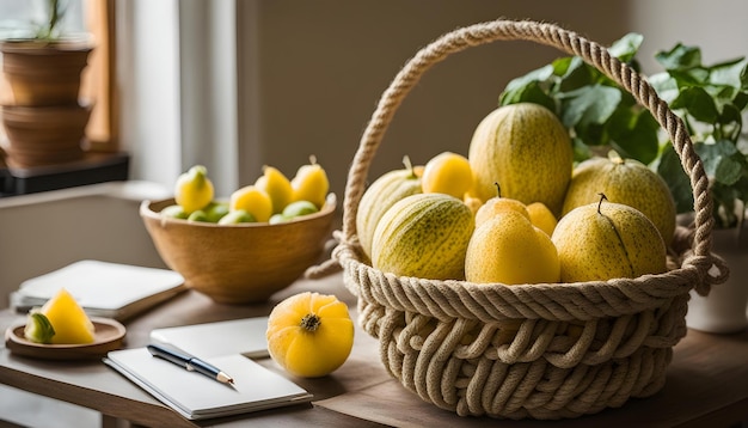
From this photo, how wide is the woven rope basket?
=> It's about 0.40 m across.
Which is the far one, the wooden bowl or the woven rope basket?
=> The wooden bowl, it's more distant.
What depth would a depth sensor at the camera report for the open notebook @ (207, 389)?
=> It's 1.95 m away.
